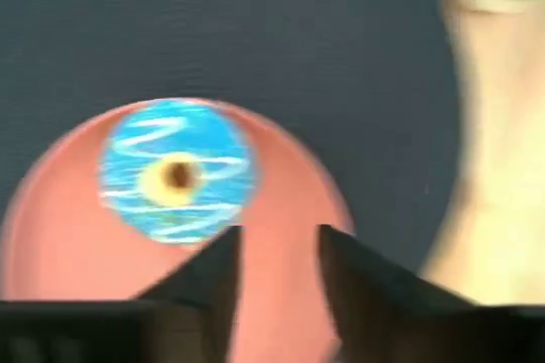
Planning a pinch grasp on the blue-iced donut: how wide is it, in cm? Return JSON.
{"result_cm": 7.8}
